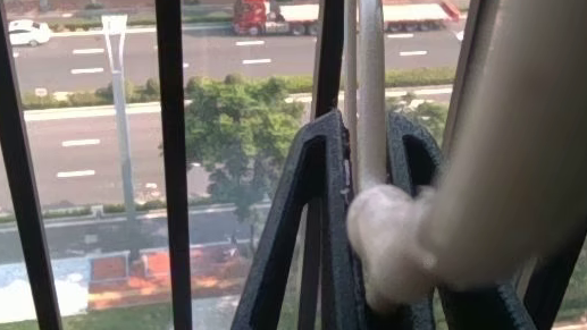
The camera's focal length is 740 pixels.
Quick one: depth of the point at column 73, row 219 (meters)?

0.600 m

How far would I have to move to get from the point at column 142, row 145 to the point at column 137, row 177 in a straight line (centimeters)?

3.0 cm

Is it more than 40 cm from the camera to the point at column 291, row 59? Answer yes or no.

Yes

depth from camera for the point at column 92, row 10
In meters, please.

0.503 m

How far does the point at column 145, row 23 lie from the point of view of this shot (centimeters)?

51.8 cm

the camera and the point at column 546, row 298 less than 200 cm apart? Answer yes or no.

Yes

